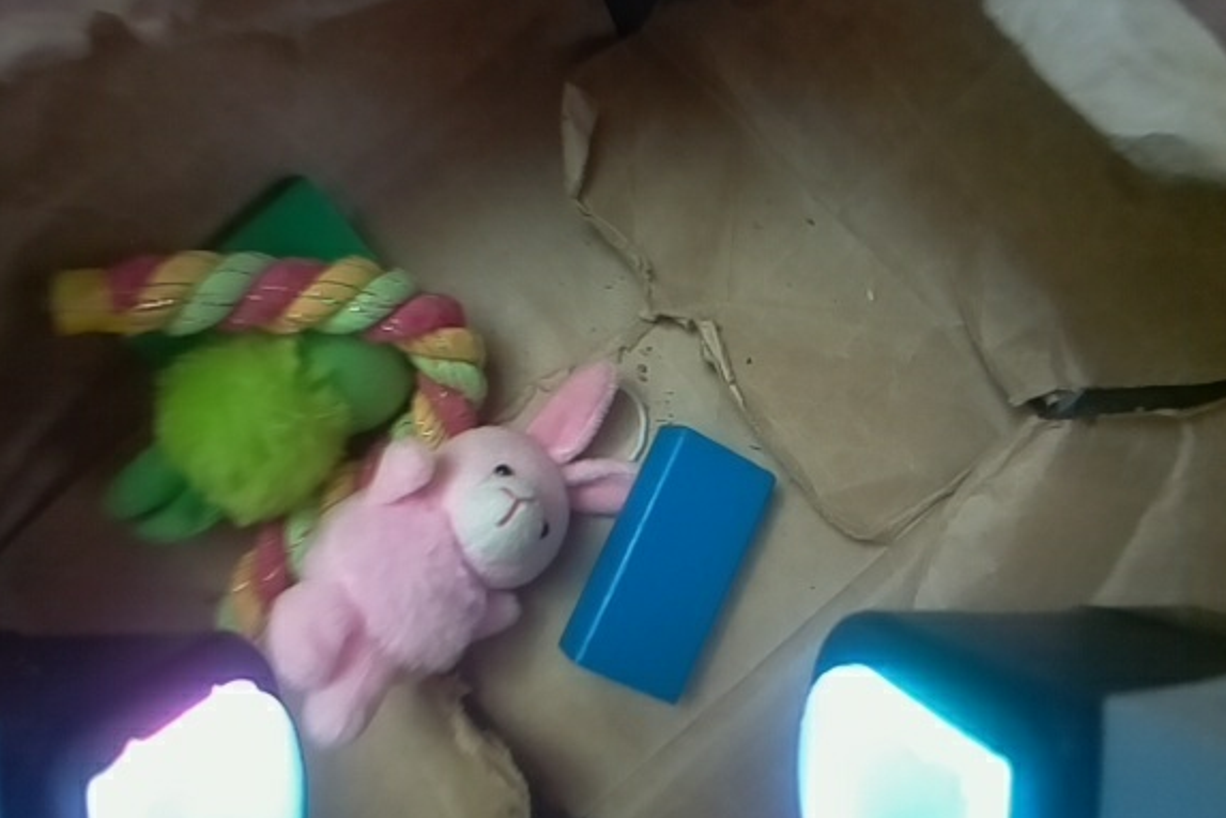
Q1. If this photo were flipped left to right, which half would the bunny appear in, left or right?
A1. right

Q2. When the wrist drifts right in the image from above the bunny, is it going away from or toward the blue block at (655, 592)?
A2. toward

